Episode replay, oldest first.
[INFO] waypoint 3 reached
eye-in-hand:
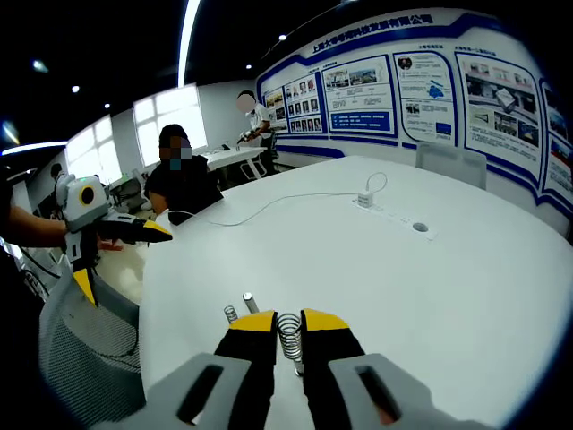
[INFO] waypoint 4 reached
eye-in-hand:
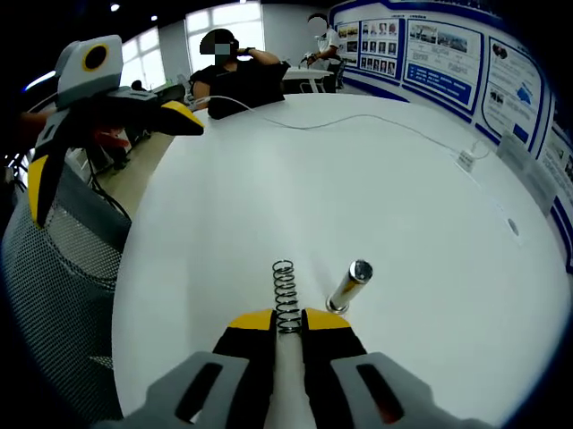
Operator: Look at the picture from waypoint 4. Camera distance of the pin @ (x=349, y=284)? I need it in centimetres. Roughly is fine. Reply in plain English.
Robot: Looks like 8 centimeters.
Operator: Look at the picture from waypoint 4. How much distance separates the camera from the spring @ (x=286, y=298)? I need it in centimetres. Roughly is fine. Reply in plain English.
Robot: The spring @ (x=286, y=298) sits about 13 centimeters away.
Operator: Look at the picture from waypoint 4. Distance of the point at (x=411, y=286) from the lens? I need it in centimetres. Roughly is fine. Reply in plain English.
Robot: About 13 centimeters from the camera.
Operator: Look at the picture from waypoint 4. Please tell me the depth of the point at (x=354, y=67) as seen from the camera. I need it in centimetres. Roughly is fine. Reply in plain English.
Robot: Depth: 252 centimeters.
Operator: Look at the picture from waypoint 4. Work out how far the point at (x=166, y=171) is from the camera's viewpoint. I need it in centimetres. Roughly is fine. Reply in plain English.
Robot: Around 25 centimeters.
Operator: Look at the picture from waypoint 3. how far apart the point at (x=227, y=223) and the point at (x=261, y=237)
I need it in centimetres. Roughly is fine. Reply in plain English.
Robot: Roughly 14 centimeters in a straight line.
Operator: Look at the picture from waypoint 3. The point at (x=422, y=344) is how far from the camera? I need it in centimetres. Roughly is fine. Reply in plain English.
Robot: Estimated at 15 centimeters.
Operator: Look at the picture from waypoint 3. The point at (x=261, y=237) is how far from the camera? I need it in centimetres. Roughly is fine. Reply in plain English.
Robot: Somewhere near 42 centimeters.
